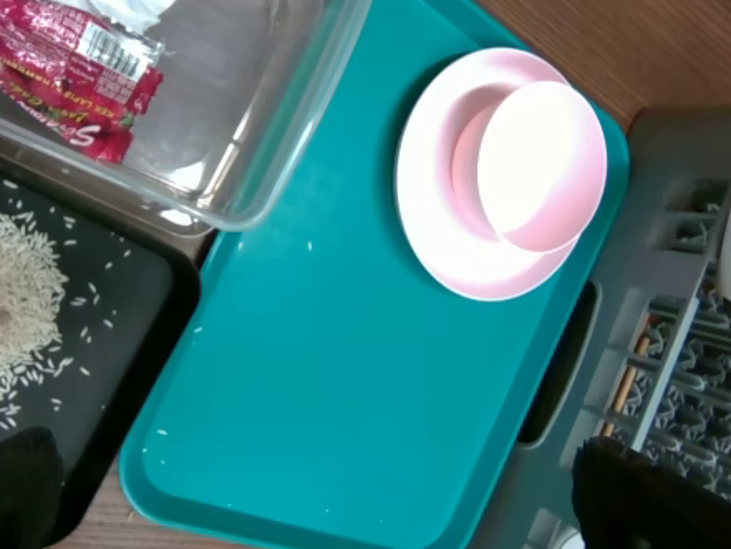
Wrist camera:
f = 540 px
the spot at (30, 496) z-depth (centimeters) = 8
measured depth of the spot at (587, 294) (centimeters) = 48
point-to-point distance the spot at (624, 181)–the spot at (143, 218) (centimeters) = 39
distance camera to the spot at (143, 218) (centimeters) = 32
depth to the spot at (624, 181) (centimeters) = 48
